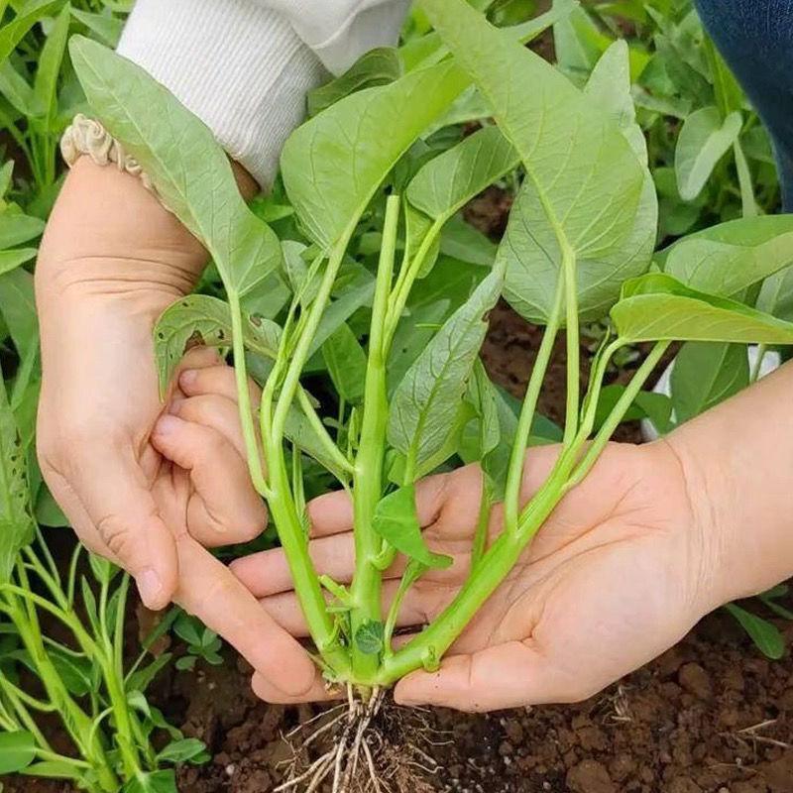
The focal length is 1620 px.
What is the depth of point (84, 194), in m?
0.642
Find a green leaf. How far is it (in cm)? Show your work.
Pixel: (558, 172)
Edges: (460, 0), (612, 300)
Size in pixels = sqrt((612 - 460)^2 + (300 - 0)^2) = 336 px
Real size: about 11.4 cm
Distance from the camera = focal length * real size / size in pixels = 1620 * 11.4 / 336 = 55.0 cm
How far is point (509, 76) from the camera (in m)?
0.526
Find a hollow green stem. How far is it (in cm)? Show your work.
Pixel: (374, 457)
Edges: (358, 679), (394, 195)
Size in pixels = sqrt((394 - 358)^2 + (679 - 195)^2) = 485 px
Real size: about 17.6 cm
Distance from the camera = focal length * real size / size in pixels = 1620 * 17.6 / 485 = 58.8 cm
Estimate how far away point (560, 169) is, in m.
0.548
